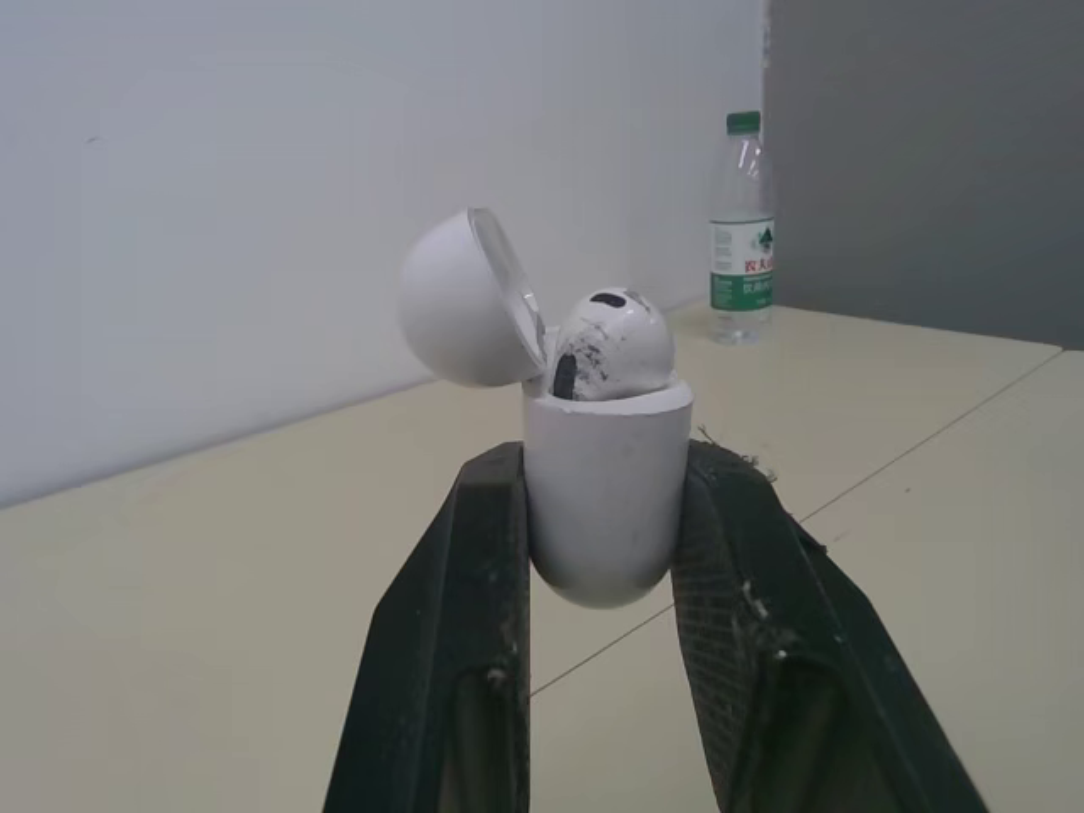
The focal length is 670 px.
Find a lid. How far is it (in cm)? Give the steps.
Position in the image: (471, 326)
Endpoints: (430, 229), (501, 385)
Apparent size = √((501 − 430)² + (385 − 229)²) = 171 px
Physical size ≈ 1.9 cm
Distance from the camera = focal length × physical size / apparent size = 670 × 1.9 / 171 = 7.4 cm
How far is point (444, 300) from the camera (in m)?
0.07
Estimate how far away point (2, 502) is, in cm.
52.9
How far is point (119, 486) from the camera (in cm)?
52.9
